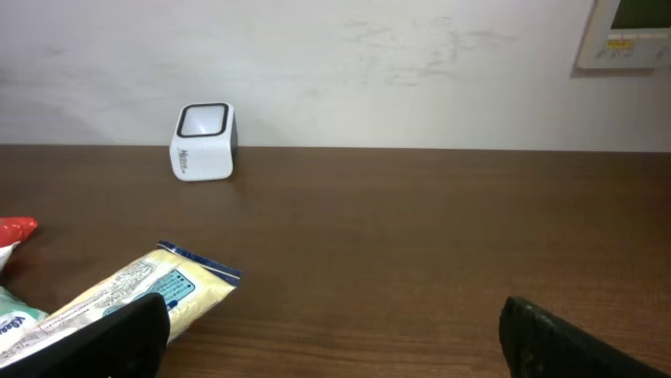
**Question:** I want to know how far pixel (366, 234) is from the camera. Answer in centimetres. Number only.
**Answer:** 40.1

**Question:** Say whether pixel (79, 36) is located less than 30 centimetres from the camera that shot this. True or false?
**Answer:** False.

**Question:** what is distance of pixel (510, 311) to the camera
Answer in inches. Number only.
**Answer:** 3.6

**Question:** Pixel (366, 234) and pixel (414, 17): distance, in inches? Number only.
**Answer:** 13.5

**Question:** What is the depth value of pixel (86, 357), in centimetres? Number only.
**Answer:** 6.5

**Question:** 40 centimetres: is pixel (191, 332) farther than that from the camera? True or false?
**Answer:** False.

